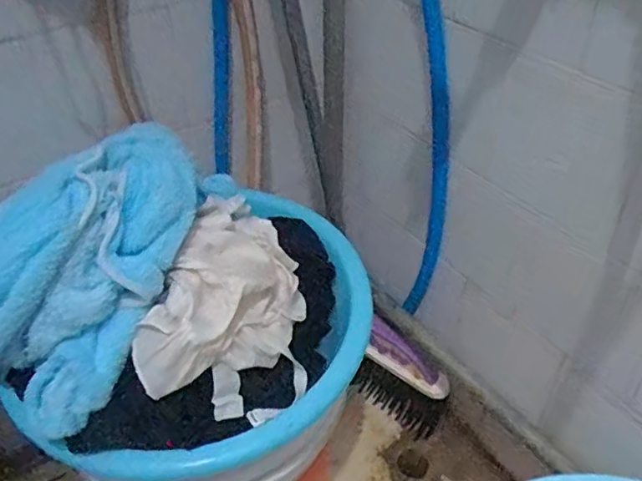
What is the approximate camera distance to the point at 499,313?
698 mm

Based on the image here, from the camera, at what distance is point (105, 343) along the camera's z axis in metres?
0.43

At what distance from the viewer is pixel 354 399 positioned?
931 millimetres

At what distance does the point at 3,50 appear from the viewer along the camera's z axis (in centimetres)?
57.7

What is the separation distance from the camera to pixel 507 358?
70.5cm

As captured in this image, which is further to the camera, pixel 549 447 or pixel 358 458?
pixel 358 458

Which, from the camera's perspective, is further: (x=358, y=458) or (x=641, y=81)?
(x=358, y=458)

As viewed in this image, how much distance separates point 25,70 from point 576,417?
2.340 feet

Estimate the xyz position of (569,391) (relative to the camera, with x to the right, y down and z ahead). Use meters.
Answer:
(0.272, 0.165, 0.637)

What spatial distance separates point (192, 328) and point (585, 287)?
384mm

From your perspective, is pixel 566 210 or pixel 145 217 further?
pixel 566 210

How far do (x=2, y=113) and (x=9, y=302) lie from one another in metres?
0.35

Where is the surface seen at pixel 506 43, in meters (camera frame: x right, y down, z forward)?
(0.171, -0.182, 0.536)

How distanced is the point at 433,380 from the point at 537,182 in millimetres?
381

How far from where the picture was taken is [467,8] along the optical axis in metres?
0.55

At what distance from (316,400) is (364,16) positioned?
1.524ft

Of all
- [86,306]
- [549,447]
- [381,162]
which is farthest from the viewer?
[381,162]

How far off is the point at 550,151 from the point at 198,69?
45.3 centimetres

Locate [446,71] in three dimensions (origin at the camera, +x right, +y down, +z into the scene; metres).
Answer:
(0.132, -0.177, 0.608)

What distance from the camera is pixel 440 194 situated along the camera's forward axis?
69.7 cm

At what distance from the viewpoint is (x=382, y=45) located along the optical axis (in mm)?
721

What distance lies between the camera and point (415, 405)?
3.018ft

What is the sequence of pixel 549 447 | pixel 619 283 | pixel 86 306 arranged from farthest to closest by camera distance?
1. pixel 549 447
2. pixel 619 283
3. pixel 86 306
